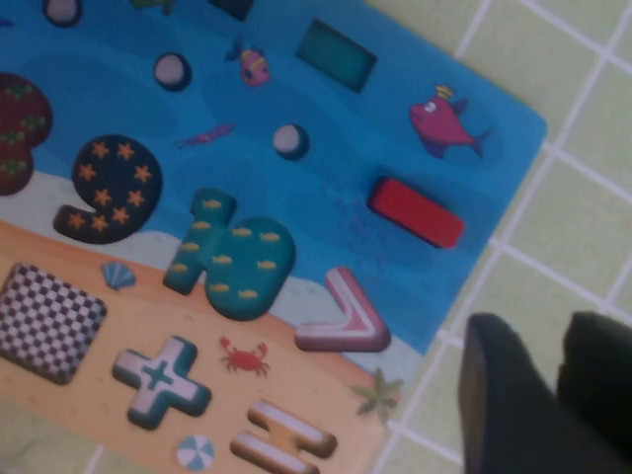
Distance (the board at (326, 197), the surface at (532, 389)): 14.5 cm
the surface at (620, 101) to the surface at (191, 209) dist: 16.8 cm
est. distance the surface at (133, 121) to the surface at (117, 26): 3.3 cm
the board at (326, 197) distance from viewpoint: 22.2 cm
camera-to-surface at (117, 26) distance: 21.0 cm
